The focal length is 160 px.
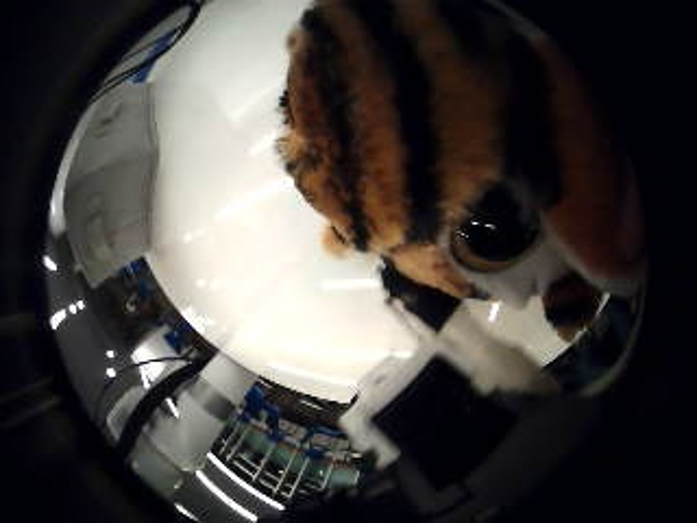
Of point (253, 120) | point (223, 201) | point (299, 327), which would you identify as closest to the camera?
point (253, 120)

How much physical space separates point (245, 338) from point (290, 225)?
15.7 cm

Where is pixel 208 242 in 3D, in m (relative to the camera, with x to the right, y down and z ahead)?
(-0.111, -0.012, 0.105)

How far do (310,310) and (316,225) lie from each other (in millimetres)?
54

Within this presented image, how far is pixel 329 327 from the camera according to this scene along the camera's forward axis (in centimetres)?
9.9

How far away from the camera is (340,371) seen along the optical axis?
0.12 metres

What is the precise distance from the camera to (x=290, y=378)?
0.16 m

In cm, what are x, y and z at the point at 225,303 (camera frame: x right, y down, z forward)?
(-11.9, 4.5, 13.3)

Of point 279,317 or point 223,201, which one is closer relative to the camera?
point 223,201

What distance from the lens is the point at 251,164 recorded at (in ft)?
0.23

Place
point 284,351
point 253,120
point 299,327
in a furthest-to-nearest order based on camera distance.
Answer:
1. point 284,351
2. point 299,327
3. point 253,120

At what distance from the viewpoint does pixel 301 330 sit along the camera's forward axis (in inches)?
4.30

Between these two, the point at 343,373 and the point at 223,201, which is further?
the point at 343,373

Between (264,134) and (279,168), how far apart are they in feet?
0.07

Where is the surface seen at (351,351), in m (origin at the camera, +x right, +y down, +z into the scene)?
(0.003, 0.065, 0.104)

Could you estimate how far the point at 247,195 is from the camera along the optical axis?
0.251ft

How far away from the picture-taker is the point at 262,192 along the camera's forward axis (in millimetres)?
74

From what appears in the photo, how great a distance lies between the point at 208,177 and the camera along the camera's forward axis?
80 mm

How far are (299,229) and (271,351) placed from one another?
5.51 inches

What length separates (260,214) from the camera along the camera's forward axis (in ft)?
0.26

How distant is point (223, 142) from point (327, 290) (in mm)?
107

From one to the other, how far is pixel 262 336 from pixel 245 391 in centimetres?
22.3
